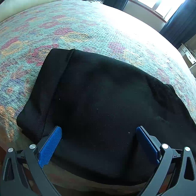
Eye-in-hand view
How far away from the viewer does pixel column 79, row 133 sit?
Close to 108 millimeters.
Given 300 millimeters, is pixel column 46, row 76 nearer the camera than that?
yes
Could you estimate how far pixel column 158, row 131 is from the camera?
Somewhere near 128 millimeters.
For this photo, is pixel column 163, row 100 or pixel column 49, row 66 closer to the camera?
Pixel column 49, row 66 is closer.
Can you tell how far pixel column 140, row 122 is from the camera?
Around 128 millimeters.
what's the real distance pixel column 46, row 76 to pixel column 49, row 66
It's about 17 millimeters.
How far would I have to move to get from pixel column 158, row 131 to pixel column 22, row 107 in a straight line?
Just about 228 millimeters.
